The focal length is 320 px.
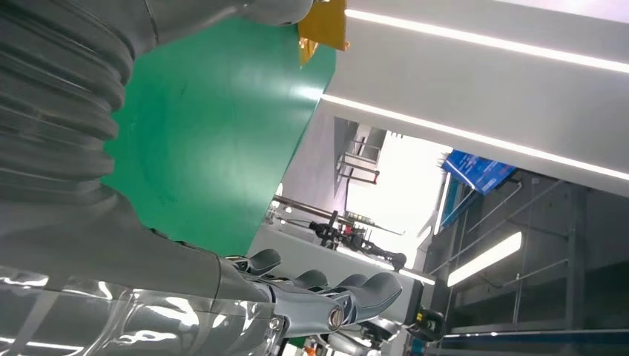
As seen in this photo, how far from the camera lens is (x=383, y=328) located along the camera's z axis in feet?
5.44

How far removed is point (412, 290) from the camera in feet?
4.93

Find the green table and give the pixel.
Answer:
[215,127]

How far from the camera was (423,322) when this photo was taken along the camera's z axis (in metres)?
1.75
